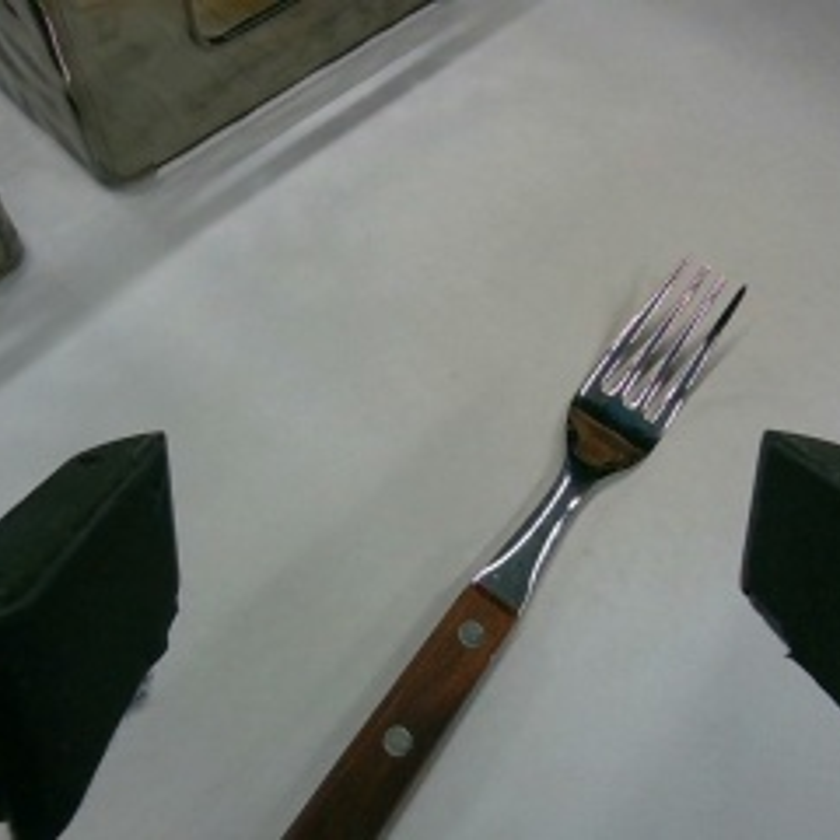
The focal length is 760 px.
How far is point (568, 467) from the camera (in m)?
0.19
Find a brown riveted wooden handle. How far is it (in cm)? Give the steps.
Location: (369, 782)
Edges: (375, 708), (432, 749)
Apparent size = sqrt((432 - 375)**2 + (749 - 708)**2) = 70 px
Physical size ~ 1.4 cm
Depth = focal length * physical size / apparent size = 760 * 1.4 / 70 = 15.2 cm
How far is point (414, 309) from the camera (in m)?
0.21
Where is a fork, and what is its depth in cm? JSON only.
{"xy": [628, 404], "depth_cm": 20.1}
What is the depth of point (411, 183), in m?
0.23
